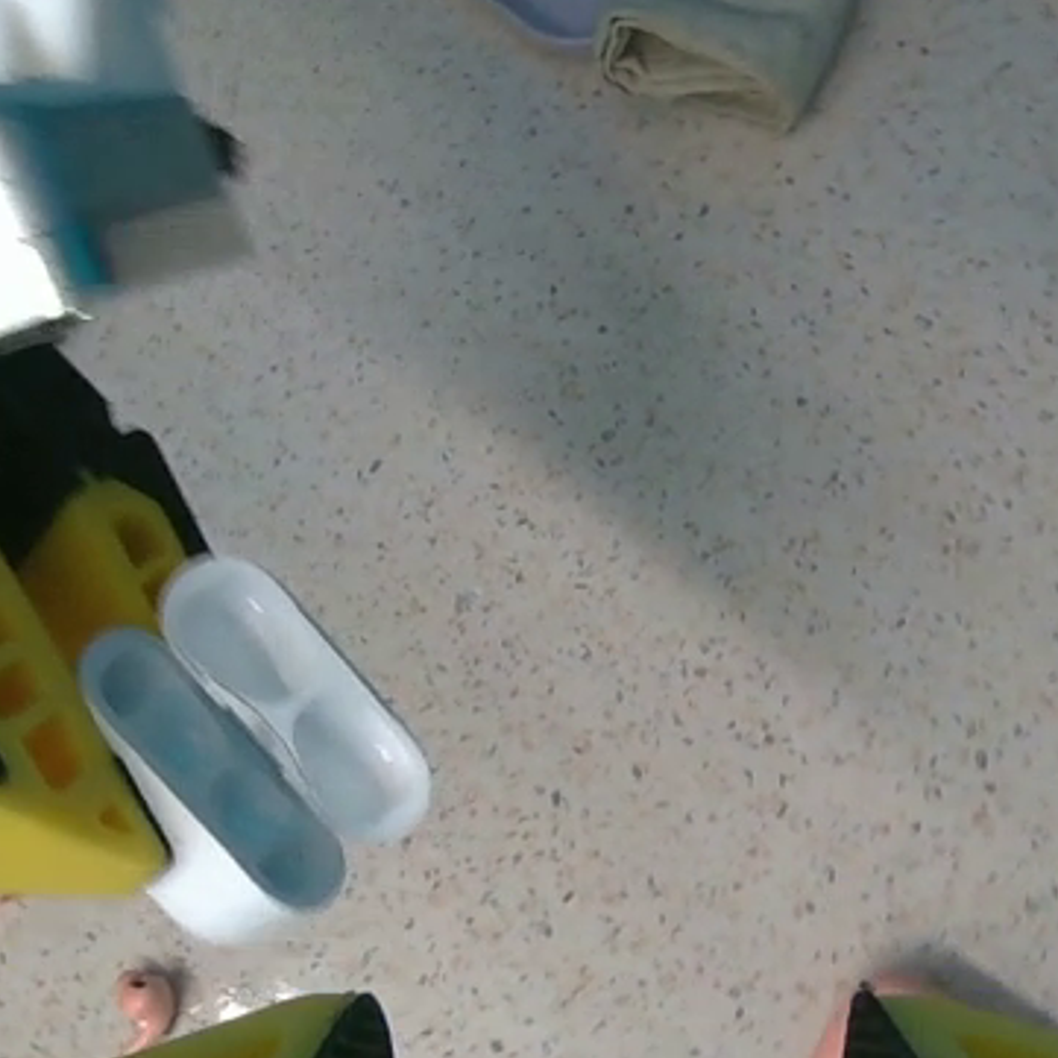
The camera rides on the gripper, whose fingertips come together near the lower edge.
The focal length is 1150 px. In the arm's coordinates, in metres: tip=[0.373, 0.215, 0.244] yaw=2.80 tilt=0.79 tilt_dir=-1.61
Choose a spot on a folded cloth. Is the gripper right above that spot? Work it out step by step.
Folded cloth: at (745, 27)
Where the gripper would land: (869, 984)
Error right in the picture ~ -0.011 m
Error up in the picture ~ 0.286 m
Picture right, in the arm's axes = (cos(yaw), sin(yaw)) = (cos(2.80), sin(2.80)) = (-0.942, 0.335)
Picture up, in the arm's axes = (-sin(yaw), cos(yaw)) = (-0.335, -0.942)
Move = error right * picture right + error up * picture up = -0.011 * (-0.942, 0.335) + 0.286 * (-0.335, -0.942) = (-0.085, -0.273) m
New position = tip + move = (0.373, 0.215) + (-0.085, -0.273) = (0.288, -0.058) m
Length of the move = sqrt((-0.085)**2 + (-0.273)**2) = 0.286 m
Lined up (within 0.02 m)? 0.286 >= 0.02, so no
